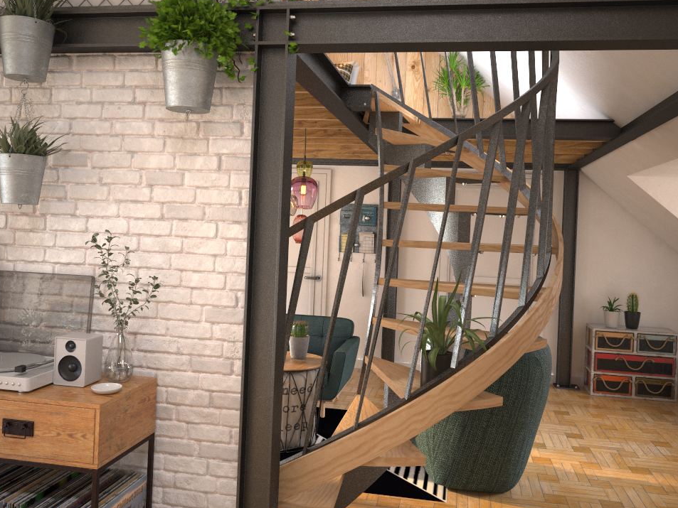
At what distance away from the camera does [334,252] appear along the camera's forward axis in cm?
740

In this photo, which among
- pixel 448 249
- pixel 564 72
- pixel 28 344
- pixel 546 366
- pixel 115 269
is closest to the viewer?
pixel 115 269

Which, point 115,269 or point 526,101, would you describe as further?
point 526,101

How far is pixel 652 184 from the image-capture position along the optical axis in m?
5.54

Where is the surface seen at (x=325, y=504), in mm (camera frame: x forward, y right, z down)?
(2775, -58, 1083)

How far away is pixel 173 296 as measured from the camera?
107 inches

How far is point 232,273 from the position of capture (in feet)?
8.70

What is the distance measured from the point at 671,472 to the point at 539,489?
112cm

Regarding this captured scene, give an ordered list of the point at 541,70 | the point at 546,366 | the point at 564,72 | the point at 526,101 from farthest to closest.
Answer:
1. the point at 541,70
2. the point at 564,72
3. the point at 546,366
4. the point at 526,101

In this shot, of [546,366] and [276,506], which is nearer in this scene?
[276,506]

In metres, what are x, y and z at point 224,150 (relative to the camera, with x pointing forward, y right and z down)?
(2.64, -0.48, -0.43)

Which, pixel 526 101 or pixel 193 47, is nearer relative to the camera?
pixel 193 47

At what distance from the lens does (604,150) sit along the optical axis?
5.15 m

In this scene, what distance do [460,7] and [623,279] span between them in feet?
17.3

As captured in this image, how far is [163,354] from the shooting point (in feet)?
8.94

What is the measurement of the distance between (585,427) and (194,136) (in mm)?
4367

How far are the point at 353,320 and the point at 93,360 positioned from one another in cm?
498

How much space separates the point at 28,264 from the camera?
2.83 m

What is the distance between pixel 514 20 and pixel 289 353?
3361 millimetres

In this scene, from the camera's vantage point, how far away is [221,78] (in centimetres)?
263

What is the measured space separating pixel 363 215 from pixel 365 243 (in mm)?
322

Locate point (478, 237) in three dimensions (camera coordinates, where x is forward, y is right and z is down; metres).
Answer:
(2.84, 0.63, -0.07)

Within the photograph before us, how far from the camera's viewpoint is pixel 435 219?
4102 millimetres
